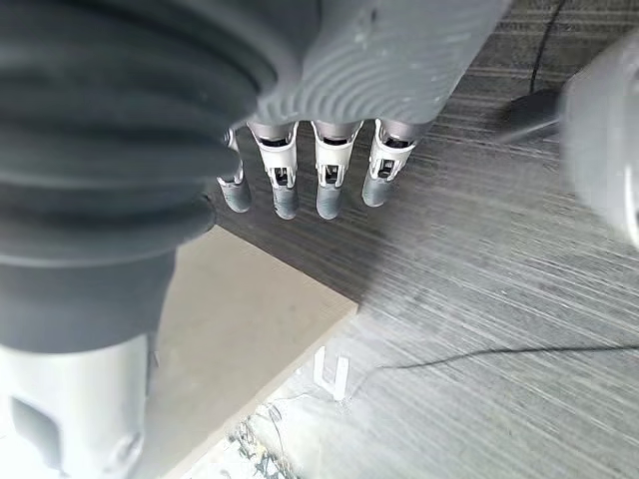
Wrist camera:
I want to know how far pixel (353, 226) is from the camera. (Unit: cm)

89cm

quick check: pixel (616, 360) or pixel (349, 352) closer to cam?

Pixel (616, 360)

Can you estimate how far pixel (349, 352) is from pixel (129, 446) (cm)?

115cm

